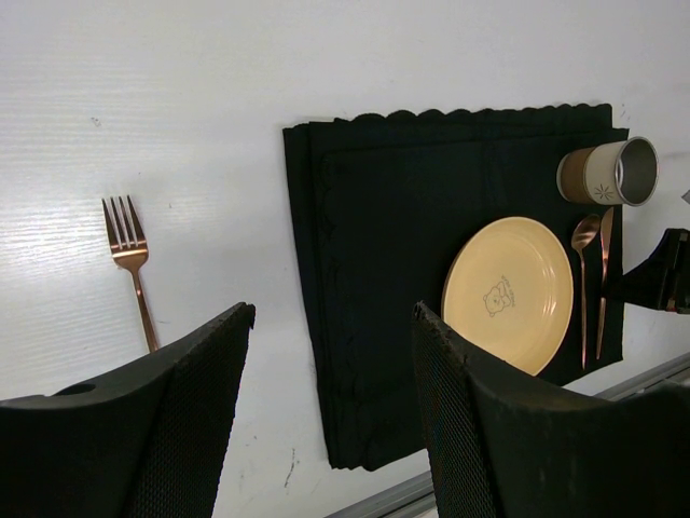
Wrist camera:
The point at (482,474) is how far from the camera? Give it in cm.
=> Around 7.3 cm.
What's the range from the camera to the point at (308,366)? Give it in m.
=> 0.422 m from the camera.
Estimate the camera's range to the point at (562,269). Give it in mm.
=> Depth: 523 mm.
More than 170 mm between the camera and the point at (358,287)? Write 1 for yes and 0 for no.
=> 1
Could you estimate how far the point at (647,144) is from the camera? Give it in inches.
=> Its depth is about 18.9 in.
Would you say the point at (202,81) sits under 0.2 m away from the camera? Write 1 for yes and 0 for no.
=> 0
